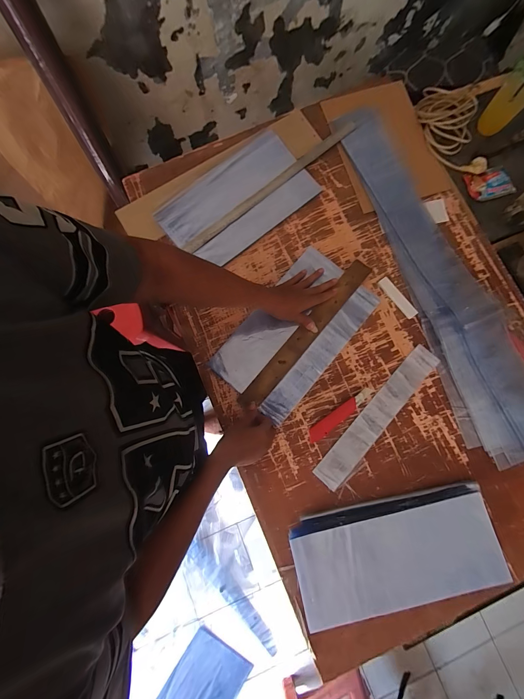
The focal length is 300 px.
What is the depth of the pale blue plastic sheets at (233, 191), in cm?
75.4
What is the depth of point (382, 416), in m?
0.669
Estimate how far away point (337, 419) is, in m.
0.651
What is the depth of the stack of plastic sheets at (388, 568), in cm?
58.5
